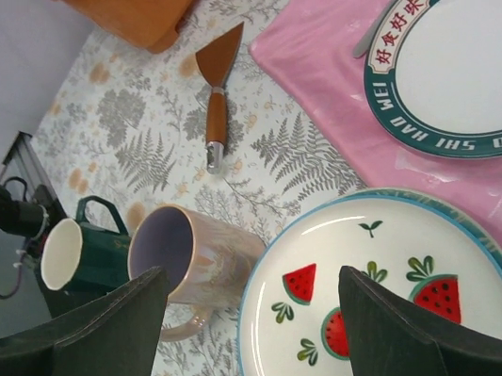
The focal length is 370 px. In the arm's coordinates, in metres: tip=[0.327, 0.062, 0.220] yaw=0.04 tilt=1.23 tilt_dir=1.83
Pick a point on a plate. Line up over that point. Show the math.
Plate: pixel (459, 69)
Going straight down, the gripper lands at: (383, 310)
Gap right in the picture ≈ 0.088 m
Gap up in the picture ≈ 0.197 m
Picture right, in the arm's axes = (cos(yaw), sin(yaw)) = (cos(0.04), sin(0.04)) = (0.999, 0.040)
Picture up, in the arm's axes = (-sin(yaw), cos(yaw)) = (-0.040, 0.999)
Move = gap right × picture right + gap up × picture up = 0.088 × (0.999, 0.040) + 0.197 × (-0.040, 0.999) = (0.080, 0.200) m
Target = tip + move = (0.327, 0.062) + (0.080, 0.200) = (0.407, 0.262) m
Distance to move = √(0.080² + 0.200²) = 0.215 m
Lined up already (within 0.02 m)? 0.215 ≥ 0.02, so no
